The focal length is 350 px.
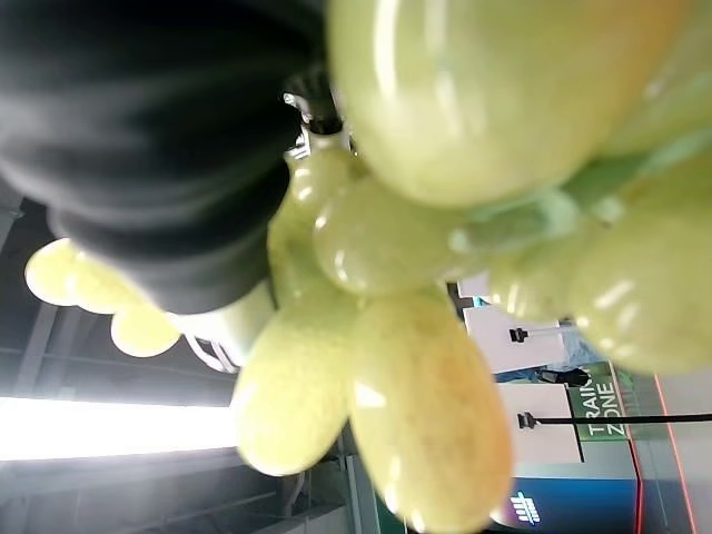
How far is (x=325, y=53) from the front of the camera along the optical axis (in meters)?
0.054

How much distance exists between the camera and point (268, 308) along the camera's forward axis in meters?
0.084

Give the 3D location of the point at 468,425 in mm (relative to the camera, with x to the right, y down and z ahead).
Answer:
(22, 24, 61)

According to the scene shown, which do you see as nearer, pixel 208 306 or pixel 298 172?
pixel 208 306

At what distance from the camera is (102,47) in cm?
3.9

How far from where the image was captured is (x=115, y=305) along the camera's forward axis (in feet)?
0.369

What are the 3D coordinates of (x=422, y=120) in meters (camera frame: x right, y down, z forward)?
(0.011, -0.022, 0.046)

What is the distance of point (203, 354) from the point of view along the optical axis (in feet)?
0.308

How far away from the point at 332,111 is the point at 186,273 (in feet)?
0.254

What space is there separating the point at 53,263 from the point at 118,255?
69 mm

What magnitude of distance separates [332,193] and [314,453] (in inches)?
2.84

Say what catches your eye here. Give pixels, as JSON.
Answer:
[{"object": "grapes", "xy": [422, 399]}]

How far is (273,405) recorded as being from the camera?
84mm

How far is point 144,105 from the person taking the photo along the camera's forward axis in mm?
46

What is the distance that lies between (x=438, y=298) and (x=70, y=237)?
0.072 m

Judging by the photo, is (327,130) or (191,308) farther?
(327,130)

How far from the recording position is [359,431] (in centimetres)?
7.1

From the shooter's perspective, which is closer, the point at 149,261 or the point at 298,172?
the point at 149,261
